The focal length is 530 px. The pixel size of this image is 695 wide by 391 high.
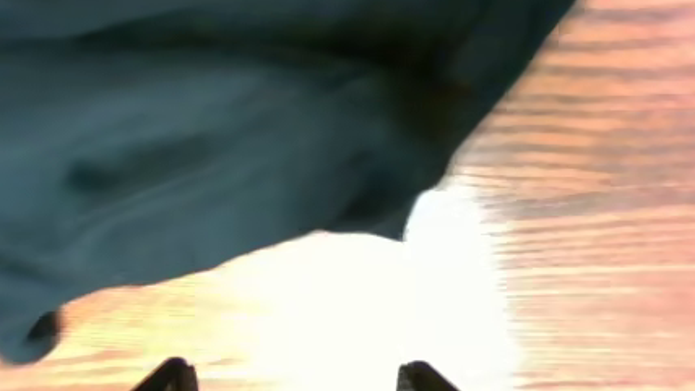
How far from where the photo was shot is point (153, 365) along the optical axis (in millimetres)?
288

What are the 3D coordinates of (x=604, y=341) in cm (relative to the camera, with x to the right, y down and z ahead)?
(10.5, 6.0, 22.7)

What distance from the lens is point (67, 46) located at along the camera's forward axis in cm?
20.1

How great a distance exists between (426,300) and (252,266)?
0.079 meters

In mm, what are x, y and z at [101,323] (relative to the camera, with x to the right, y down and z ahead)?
(-137, 72, 280)

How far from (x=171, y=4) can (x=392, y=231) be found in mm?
123

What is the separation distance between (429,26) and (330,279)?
116 mm

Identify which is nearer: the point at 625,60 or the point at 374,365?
the point at 625,60

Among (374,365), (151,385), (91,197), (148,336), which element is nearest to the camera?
(151,385)

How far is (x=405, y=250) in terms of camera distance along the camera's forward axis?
0.224 m

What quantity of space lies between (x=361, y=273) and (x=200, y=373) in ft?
0.391

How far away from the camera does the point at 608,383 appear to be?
0.776ft

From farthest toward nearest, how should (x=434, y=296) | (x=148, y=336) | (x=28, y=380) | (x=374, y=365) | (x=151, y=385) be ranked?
(x=28, y=380) > (x=148, y=336) > (x=374, y=365) > (x=434, y=296) > (x=151, y=385)

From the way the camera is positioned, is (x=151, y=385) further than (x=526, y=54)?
No

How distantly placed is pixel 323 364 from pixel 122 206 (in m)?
0.128

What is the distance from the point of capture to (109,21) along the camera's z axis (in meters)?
0.196

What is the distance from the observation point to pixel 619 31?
0.172 meters

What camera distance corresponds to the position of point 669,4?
0.547 feet

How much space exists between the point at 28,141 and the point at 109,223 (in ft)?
0.141

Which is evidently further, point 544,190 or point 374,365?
point 374,365

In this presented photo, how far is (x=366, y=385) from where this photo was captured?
0.264m

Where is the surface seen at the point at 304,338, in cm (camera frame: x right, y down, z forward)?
(-2.2, 7.0, 25.7)

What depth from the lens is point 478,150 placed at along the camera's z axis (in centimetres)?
19.8
